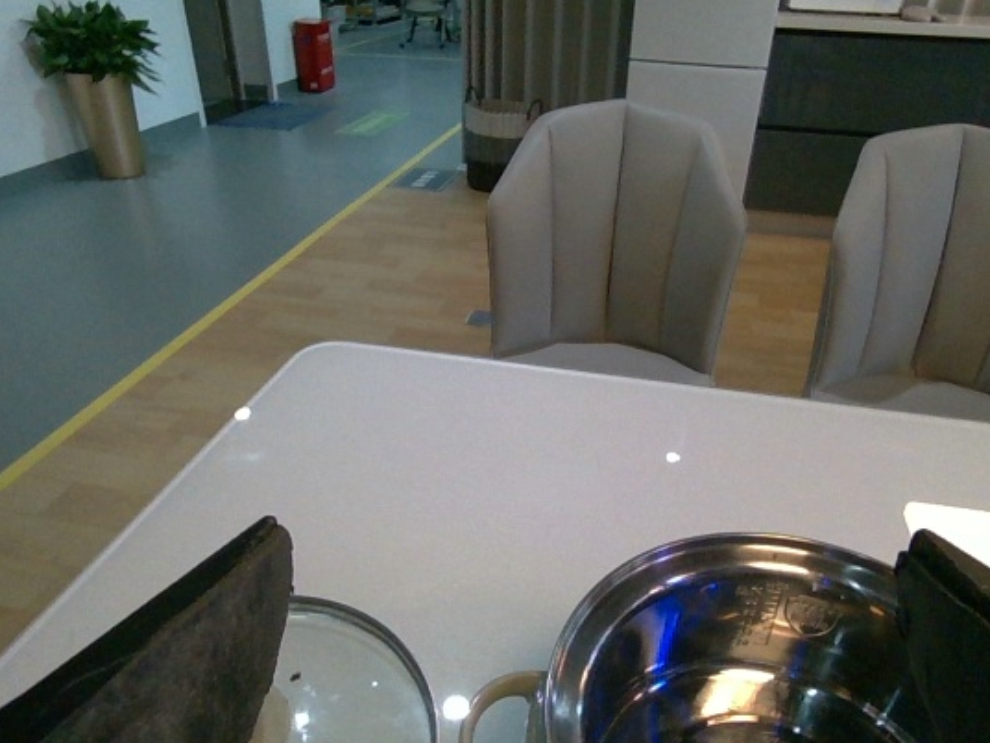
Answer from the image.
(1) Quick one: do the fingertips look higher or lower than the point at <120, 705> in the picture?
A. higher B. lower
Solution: A
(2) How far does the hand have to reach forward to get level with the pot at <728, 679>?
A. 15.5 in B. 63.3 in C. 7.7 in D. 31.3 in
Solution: C
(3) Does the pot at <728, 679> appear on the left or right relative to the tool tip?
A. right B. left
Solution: A
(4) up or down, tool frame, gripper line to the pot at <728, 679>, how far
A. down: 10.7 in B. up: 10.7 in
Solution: A
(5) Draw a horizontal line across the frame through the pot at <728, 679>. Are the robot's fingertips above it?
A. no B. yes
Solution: B
